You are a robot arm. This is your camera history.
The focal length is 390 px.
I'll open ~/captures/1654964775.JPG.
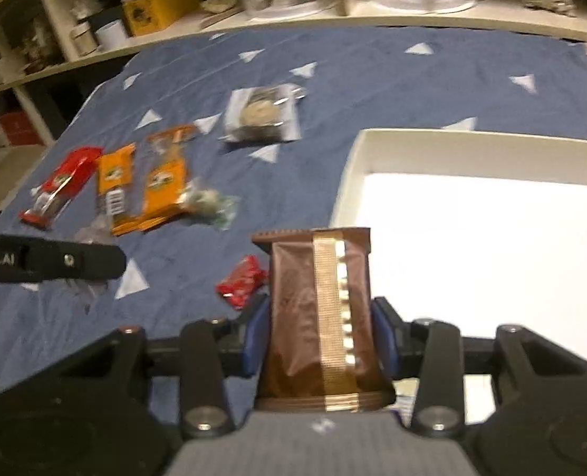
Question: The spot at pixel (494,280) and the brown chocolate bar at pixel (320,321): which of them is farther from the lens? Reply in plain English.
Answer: Looks like the spot at pixel (494,280).

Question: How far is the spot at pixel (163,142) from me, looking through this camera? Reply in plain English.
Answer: The spot at pixel (163,142) sits about 43.0 centimetres away.

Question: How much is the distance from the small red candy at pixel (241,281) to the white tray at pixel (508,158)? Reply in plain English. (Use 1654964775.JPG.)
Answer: About 26.6 centimetres, straight-line.

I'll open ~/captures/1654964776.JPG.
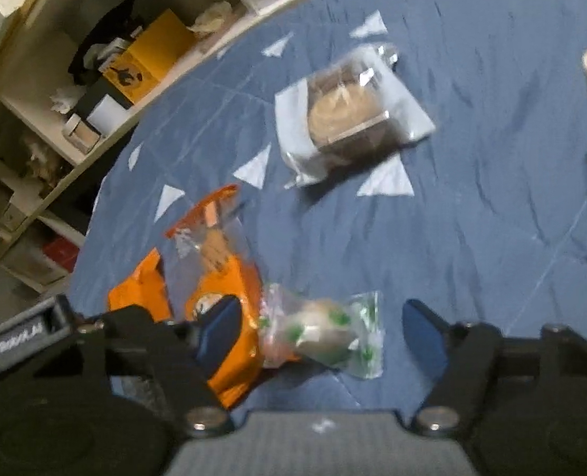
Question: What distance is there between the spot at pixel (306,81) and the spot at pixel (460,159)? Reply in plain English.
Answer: 11.9 centimetres

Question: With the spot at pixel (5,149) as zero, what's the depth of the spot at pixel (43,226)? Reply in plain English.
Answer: It's 17.4 centimetres deeper.

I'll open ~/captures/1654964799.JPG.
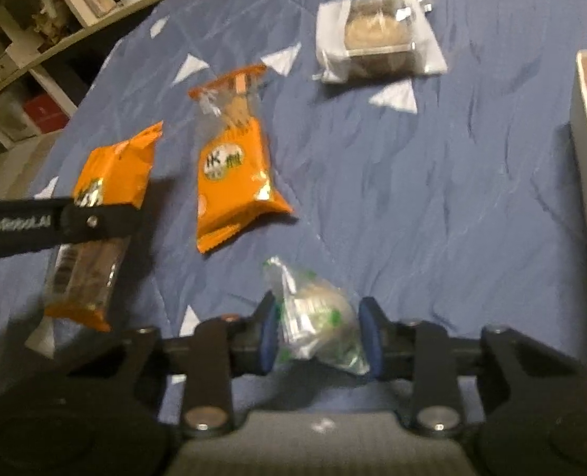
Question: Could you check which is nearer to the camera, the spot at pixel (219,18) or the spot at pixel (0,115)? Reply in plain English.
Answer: Closer: the spot at pixel (219,18)

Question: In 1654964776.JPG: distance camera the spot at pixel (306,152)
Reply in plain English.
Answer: Looks like 21.5 centimetres.

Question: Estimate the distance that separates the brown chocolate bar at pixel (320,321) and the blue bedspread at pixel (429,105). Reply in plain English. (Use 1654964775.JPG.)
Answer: I get 37.3 centimetres.

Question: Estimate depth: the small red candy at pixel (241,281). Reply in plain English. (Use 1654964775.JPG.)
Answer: The small red candy at pixel (241,281) sits about 32.5 centimetres away.

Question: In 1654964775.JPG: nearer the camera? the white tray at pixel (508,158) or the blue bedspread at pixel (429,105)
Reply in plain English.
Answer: The white tray is nearer.

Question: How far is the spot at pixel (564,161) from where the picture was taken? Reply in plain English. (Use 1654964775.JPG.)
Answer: That's 30.1 centimetres.

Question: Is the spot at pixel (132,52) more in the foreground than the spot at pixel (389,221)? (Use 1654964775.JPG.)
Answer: no

